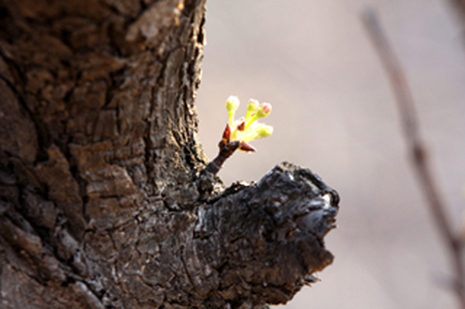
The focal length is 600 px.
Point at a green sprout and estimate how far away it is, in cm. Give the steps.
Pixel: (241, 130)
Edges: (211, 172), (262, 103)
Span in the image = sqrt((262 - 211)^2 + (172 - 103)^2) = 86 px
Real span: about 2.6 cm
Distance from the camera = focal length * real span / span in the image = 600 * 2.6 / 86 = 18.1 cm
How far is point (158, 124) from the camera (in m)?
0.163
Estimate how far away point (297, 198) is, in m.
0.164
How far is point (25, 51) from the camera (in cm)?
14.0
